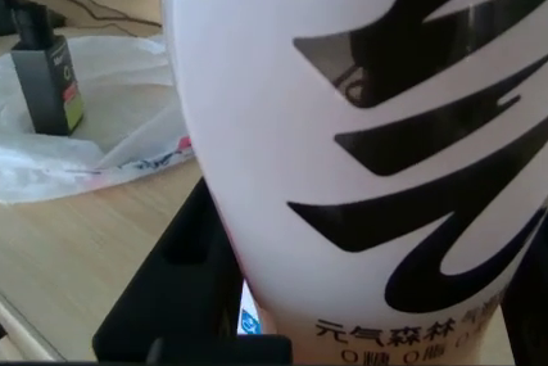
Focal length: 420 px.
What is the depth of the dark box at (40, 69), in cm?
42.0
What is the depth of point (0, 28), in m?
0.78
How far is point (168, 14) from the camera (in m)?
0.06
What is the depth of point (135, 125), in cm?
49.7
